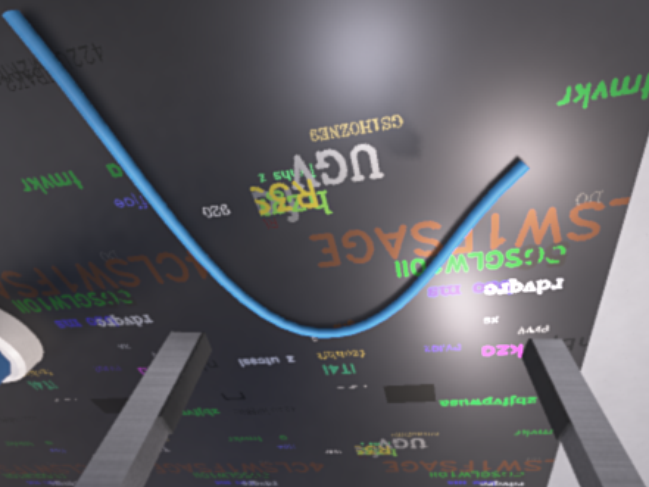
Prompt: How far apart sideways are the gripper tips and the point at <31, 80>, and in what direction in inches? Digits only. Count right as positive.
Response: -6.6

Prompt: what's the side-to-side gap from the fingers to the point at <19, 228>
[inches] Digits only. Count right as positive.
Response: -9.0

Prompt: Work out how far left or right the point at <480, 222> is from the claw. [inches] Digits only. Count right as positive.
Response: 2.5

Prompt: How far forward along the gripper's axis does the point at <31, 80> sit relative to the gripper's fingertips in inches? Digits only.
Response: 4.4

